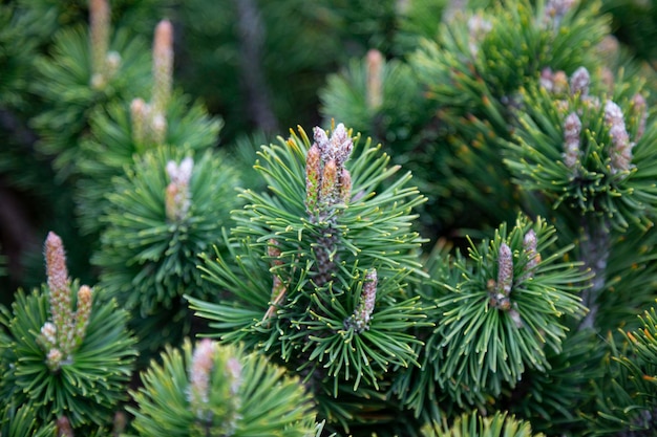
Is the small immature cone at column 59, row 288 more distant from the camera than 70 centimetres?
No.
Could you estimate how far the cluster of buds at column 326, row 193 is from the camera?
44.0 centimetres.
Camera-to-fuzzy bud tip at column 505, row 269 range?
45.6 centimetres.
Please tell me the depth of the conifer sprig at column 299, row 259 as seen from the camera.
46.2 centimetres.
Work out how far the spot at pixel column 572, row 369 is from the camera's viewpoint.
50.2 centimetres.
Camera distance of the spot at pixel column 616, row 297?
53.0 centimetres.
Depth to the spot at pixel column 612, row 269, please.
52.9 centimetres.
